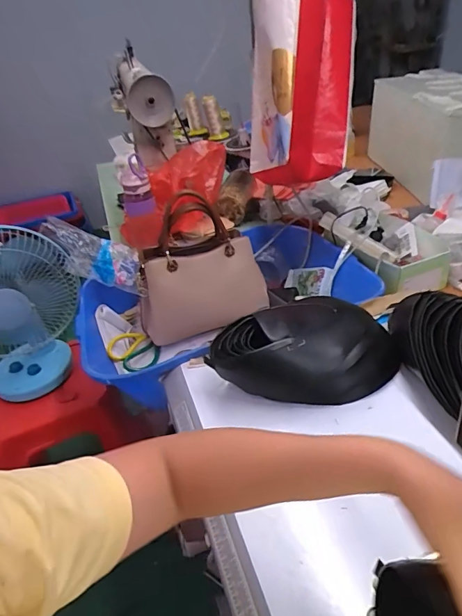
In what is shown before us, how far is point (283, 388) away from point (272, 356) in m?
0.054

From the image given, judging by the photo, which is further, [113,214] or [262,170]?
[113,214]

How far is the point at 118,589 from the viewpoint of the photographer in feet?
3.707

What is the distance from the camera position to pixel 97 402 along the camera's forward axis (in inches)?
44.27

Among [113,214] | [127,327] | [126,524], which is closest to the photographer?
[126,524]

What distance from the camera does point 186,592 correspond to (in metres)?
1.132

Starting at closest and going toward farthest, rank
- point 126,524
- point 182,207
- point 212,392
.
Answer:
point 126,524, point 212,392, point 182,207

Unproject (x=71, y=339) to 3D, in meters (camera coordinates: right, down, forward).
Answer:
(-0.461, 0.091, 1.238)

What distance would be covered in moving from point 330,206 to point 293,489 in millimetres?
1027

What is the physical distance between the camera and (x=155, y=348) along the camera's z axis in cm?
92.8

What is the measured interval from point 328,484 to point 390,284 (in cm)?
72.2

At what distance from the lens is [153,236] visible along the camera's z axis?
113.8 cm

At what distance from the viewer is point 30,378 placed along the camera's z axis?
111.8 centimetres

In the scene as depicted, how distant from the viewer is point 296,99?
891 mm

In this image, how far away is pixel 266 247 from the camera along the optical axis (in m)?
1.123

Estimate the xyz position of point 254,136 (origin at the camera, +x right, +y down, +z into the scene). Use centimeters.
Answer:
(5.7, -42.3, 105.7)

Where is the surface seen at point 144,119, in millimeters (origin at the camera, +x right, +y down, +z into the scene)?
(-230, -500, 1141)

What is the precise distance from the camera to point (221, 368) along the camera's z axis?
641mm

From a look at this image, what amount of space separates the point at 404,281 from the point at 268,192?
0.535 m

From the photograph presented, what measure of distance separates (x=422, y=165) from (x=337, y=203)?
480mm

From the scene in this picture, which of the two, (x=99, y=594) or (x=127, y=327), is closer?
(x=127, y=327)

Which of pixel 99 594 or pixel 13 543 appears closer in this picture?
pixel 13 543

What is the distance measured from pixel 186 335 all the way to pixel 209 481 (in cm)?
61.9
